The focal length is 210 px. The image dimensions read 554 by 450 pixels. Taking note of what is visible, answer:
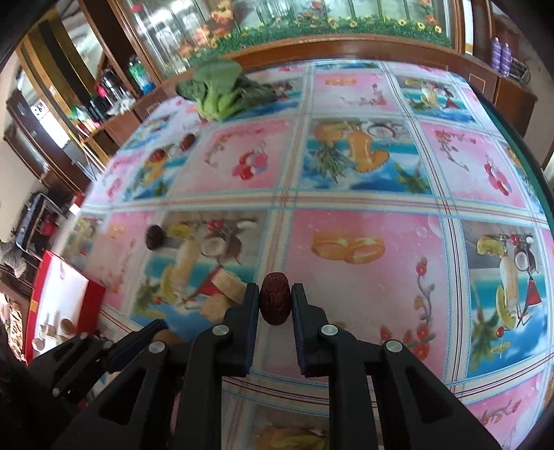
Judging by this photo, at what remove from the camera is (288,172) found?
0.655ft

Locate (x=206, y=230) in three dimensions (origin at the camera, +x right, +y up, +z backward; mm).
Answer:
(-63, 3, -190)

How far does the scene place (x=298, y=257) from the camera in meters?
0.154

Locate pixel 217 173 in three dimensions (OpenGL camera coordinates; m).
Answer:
(-0.064, 0.069, -0.229)

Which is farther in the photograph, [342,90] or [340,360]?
[342,90]

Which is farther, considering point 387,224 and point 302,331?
point 387,224

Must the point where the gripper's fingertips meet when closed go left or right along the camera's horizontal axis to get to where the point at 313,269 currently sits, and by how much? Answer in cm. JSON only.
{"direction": "right", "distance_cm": 2.6}

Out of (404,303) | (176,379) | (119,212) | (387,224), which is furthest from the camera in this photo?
(119,212)

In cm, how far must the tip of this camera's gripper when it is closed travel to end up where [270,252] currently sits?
3.9

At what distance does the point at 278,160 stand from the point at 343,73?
0.247 metres

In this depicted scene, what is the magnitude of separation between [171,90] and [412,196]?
144.7cm

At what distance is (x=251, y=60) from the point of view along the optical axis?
0.820m

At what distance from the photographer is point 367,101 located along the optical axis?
23.8cm

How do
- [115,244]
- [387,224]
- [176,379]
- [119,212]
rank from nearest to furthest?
[176,379], [387,224], [115,244], [119,212]

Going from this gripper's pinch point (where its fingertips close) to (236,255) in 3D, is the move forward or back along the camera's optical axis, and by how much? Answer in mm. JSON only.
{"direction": "forward", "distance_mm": 39}

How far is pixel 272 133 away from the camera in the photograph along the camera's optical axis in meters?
0.243

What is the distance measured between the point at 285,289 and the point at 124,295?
0.599 ft

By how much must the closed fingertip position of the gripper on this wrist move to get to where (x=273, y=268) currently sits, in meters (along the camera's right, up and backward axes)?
(-0.002, 0.012, -0.025)

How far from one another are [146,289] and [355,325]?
0.185 meters

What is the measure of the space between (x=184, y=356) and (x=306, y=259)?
0.106 meters

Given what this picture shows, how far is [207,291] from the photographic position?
159 millimetres

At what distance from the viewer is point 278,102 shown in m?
0.288

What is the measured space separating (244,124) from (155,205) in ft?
0.542

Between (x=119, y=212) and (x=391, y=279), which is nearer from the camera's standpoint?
(x=391, y=279)

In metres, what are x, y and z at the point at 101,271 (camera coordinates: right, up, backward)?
(-0.228, -0.050, -0.211)

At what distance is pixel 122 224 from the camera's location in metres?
0.243

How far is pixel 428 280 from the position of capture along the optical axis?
0.386 feet
